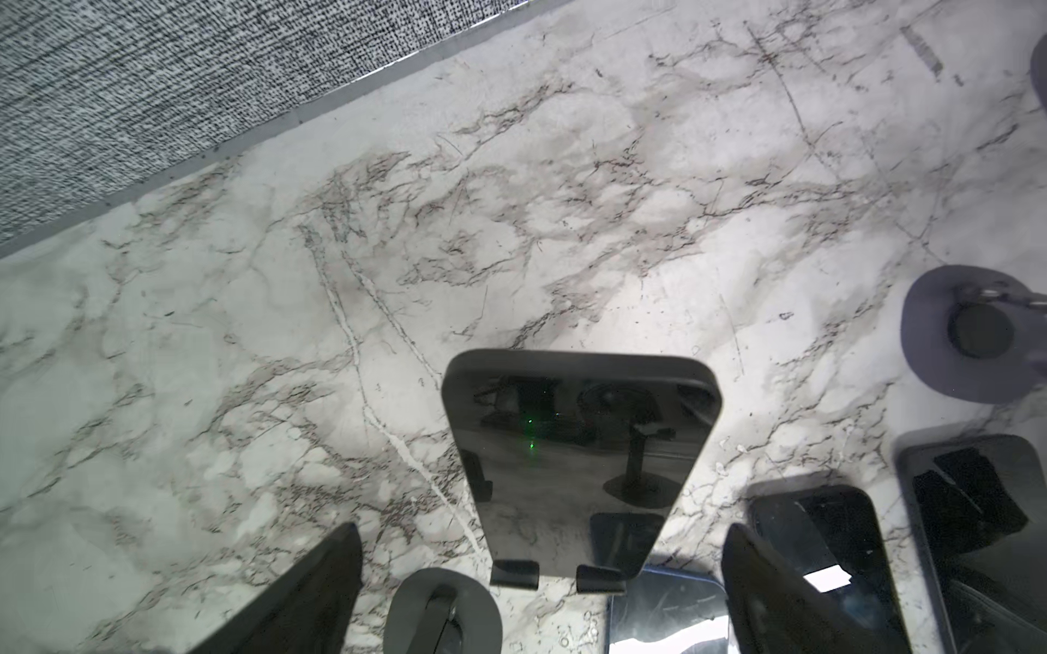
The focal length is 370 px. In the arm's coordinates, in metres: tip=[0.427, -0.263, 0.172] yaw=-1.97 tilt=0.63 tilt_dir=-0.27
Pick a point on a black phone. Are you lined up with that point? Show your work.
Black phone: pixel (578, 447)
Going straight down, the gripper lands at: (542, 507)
Error right in the image ≈ 0.011 m
Error up in the image ≈ 0.022 m
Image right, in the arm's axes = (cos(yaw), sin(yaw)) = (cos(-1.97), sin(-1.97)) = (-0.389, -0.921)
Image up, in the arm's axes = (-sin(yaw), cos(yaw)) = (0.921, -0.389)
Move = error right * image right + error up * image up = 0.011 * (-0.389, -0.921) + 0.022 * (0.921, -0.389) = (0.016, -0.019) m
Target = tip + move = (0.427, -0.263) + (0.016, -0.019) = (0.443, -0.282) m
Distance to move = sqrt(0.016^2 + (-0.019)^2) = 0.025 m
Lined up (within 0.02 m)? 0.025 >= 0.02, so no
